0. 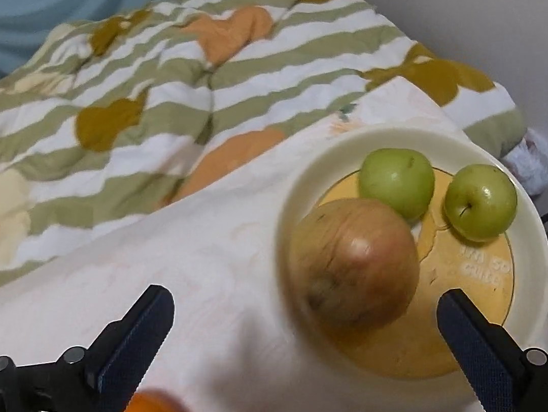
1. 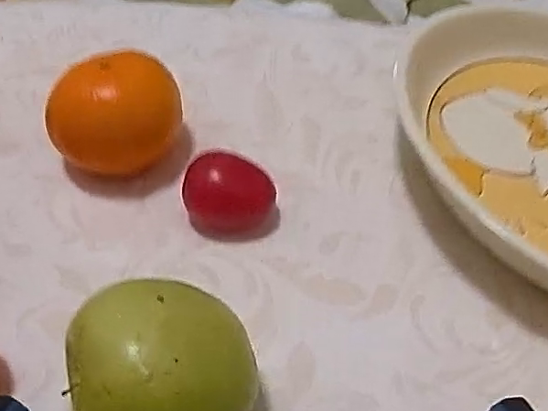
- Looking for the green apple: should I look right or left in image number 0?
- right
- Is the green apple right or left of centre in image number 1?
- left
